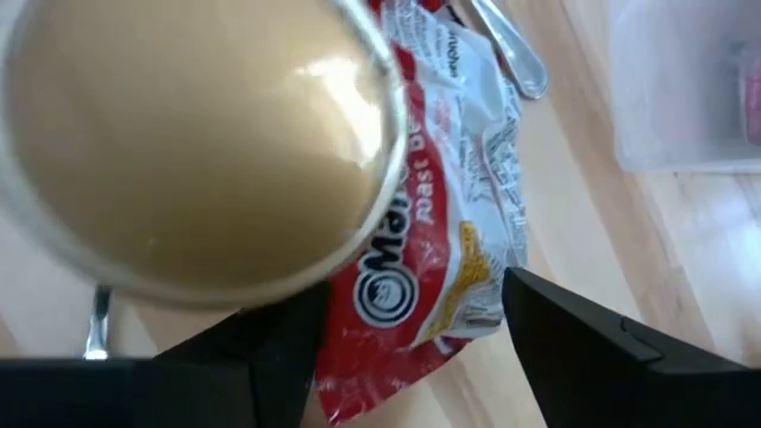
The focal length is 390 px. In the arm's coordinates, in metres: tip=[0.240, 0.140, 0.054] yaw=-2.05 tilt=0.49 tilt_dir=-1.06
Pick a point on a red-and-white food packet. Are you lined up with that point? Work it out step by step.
Red-and-white food packet: at (416, 303)
Going straight down, the gripper lands at: (420, 282)
Error right in the image ≈ -0.006 m
Error up in the image ≈ -0.003 m
Image right, in the arm's axes = (cos(yaw), sin(yaw)) = (cos(-2.05), sin(-2.05)) = (-0.461, -0.887)
Image up, in the arm's axes = (-sin(yaw), cos(yaw)) = (0.887, -0.461)
Move = error right × image right + error up × image up = -0.006 × (-0.461, -0.887) + (-0.003) × (0.887, -0.461) = (0.000, 0.007) m
Target = tip + move = (0.240, 0.140) + (0.000, 0.007) = (0.240, 0.147) m
Length of the move = √(0.000² + 0.007²) = 0.007 m
Lined up (within 0.02 m)? 0.007 < 0.02, so yes
